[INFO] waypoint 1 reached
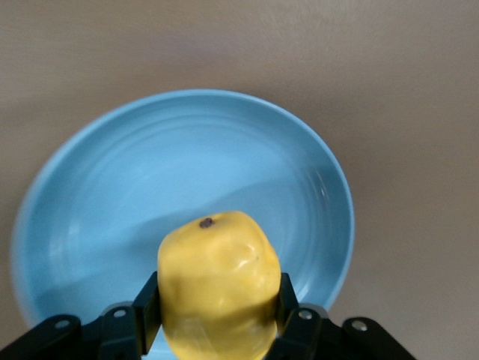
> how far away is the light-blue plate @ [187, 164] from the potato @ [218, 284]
76 mm
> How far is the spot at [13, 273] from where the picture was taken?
168 mm
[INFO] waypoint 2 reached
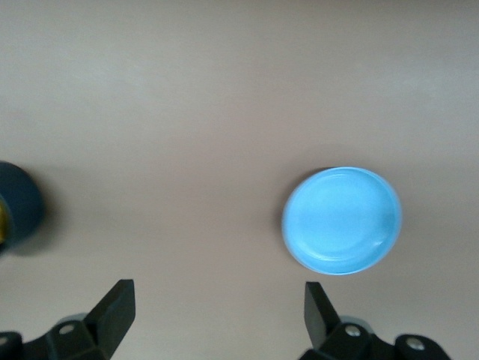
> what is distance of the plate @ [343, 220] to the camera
513 mm
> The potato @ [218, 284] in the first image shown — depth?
126 mm
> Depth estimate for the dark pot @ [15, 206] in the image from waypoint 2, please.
462 mm
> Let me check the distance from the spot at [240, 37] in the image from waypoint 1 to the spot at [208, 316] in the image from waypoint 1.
149 mm
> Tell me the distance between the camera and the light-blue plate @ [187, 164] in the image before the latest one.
173 mm
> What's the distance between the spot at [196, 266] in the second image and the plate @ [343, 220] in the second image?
282 mm
